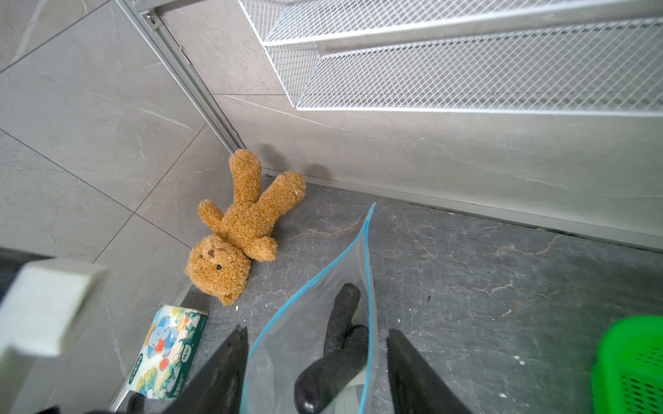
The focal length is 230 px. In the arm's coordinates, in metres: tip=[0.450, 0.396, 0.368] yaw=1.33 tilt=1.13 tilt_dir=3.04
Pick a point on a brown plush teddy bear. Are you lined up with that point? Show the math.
Brown plush teddy bear: pixel (240, 240)
Where the gripper would land if it went straight down: (381, 380)
Error right in the picture ≈ -0.258 m
Error up in the picture ≈ 0.227 m
Picture right, in the arm's axes = (cos(yaw), sin(yaw)) = (cos(1.33), sin(1.33)) = (0.238, 0.971)
Picture up, in the arm's axes = (-sin(yaw), cos(yaw)) = (-0.971, 0.238)
Move = error right × picture right + error up × picture up = -0.258 × (0.238, 0.971) + 0.227 × (-0.971, 0.238) = (-0.282, -0.196) m
Target = tip + move = (0.450, 0.396) + (-0.282, -0.196) = (0.168, 0.200) m
Length of the move = √((-0.282)² + (-0.196)²) = 0.343 m
Lined up (within 0.02 m)? 0.343 ≥ 0.02, so no
